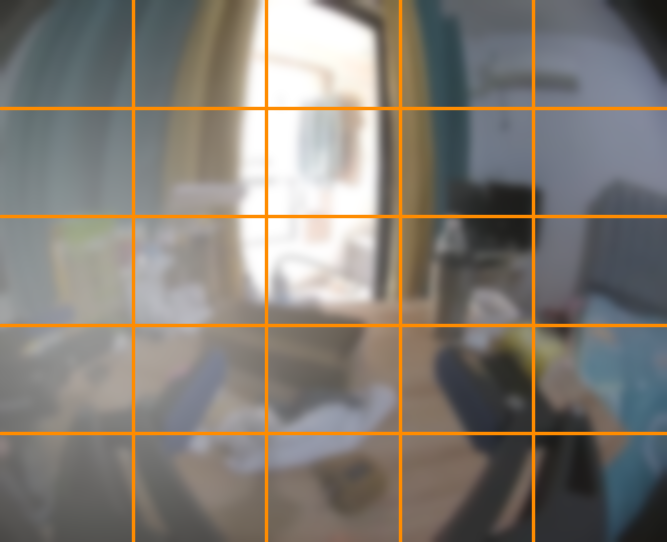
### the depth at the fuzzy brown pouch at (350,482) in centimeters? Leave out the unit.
17.9

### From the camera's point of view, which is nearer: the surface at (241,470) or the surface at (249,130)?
surface at (241,470)

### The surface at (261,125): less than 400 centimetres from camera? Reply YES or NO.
YES

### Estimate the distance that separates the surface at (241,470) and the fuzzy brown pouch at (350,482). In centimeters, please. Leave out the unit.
11.7

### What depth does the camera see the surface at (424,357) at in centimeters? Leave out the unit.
41.3

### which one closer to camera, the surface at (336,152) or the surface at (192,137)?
surface at (192,137)

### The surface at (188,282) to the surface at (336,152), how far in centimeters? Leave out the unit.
142.4

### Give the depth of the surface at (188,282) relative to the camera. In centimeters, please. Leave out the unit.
57.3

